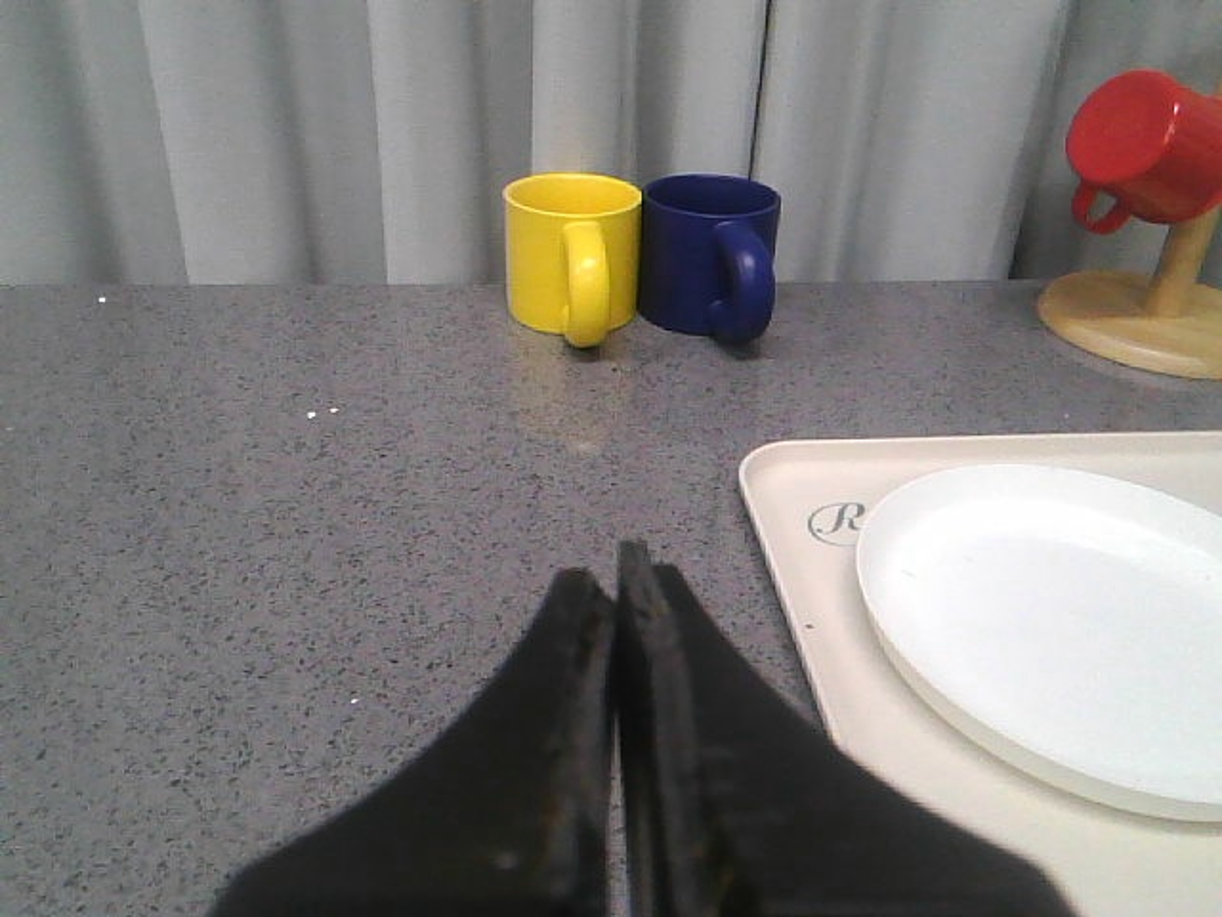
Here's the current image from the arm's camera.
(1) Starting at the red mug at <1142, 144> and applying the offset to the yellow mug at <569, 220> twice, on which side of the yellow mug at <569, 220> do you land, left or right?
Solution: left
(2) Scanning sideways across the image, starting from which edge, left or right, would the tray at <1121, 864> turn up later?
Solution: left
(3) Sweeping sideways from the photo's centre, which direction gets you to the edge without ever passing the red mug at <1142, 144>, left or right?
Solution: left
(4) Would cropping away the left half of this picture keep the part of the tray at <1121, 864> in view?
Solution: yes
